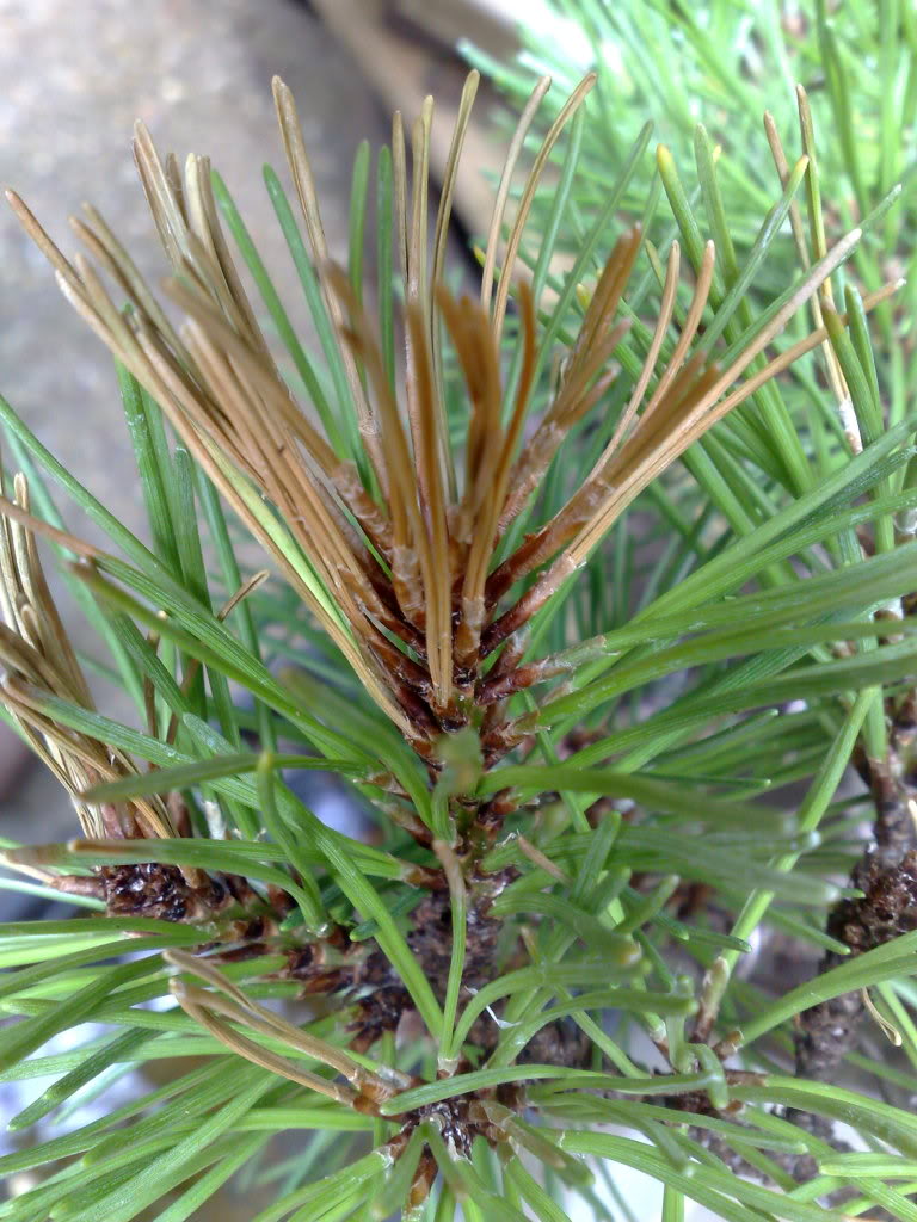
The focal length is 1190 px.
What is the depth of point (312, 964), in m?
0.127
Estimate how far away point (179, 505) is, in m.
0.115
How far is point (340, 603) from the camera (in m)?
0.109
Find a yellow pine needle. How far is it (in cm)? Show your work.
Position in the image: (528, 199)
Edge pixels: (494, 341), (592, 72)
Apparent size = √((592 − 494)² + (341 − 72)²) = 286 px
True size ≈ 2.7 cm
Depth = focal length × true size ÷ apparent size = 1190 × 2.7 ÷ 286 = 11.2 cm
